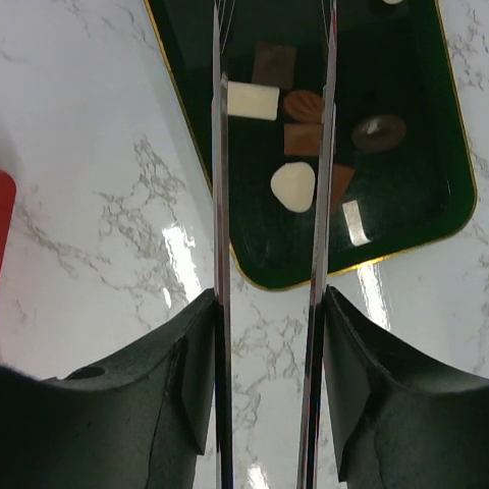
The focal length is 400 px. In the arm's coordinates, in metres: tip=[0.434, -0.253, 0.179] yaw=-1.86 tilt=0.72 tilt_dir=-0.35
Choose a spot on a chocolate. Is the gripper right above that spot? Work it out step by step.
Chocolate: pixel (293, 186)
Going straight down, the gripper lands at: (260, 237)
Error right in the image: about 0.023 m
Error up in the image: about 0.039 m
Image right, in the arm's axes = (cos(yaw), sin(yaw)) = (cos(-1.86), sin(-1.86)) = (-0.285, -0.958)
Image up, in the arm's axes = (-sin(yaw), cos(yaw)) = (0.958, -0.285)
Move = error right * image right + error up * image up = 0.023 * (-0.285, -0.958) + 0.039 * (0.958, -0.285) = (0.031, -0.033) m
Target = tip + move = (0.434, -0.253) + (0.031, -0.033) = (0.465, -0.286) m
Distance to move = sqrt(0.031^2 + (-0.033)^2) = 0.045 m
Lined up (within 0.02 m)? 0.045 >= 0.02, so no
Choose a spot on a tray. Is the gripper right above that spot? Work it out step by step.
Tray: pixel (451, 214)
Going straight down, the gripper lands at: (260, 237)
Error right in the image: about 0.144 m
Error up in the image: about 0.018 m
Image right, in the arm's axes = (cos(yaw), sin(yaw)) = (cos(-1.86), sin(-1.86)) = (-0.285, -0.958)
Image up, in the arm's axes = (-sin(yaw), cos(yaw)) = (0.958, -0.285)
Move = error right * image right + error up * image up = 0.144 * (-0.285, -0.958) + 0.018 * (0.958, -0.285) = (-0.024, -0.143) m
Target = tip + move = (0.434, -0.253) + (-0.024, -0.143) = (0.410, -0.396) m
Distance to move = sqrt((-0.024)^2 + (-0.143)^2) = 0.145 m
Lined up (within 0.02 m)? 0.145 >= 0.02, so no
